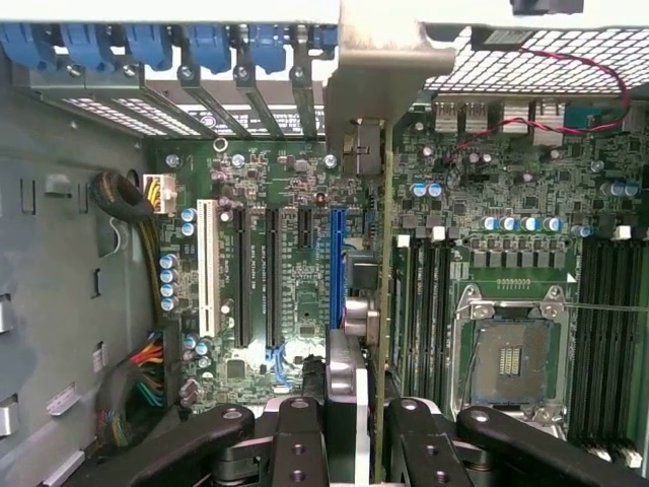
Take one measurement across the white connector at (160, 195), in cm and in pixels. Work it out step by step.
Physical size ≈ 2.3 cm
Endpoints: (160, 175), (160, 213)
Size in the image = 213 - 175 = 38 px
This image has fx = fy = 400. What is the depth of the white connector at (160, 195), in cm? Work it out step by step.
Distance = focal length × physical size / size in the image = 400 × 2.3 / 38 = 24.2 cm
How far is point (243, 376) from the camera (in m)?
0.264
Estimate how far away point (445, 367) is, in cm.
26.4
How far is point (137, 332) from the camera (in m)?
0.244
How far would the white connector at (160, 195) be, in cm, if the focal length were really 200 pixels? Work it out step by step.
Distance = focal length × physical size / size in the image = 200 × 2.3 / 38 = 12.1 cm
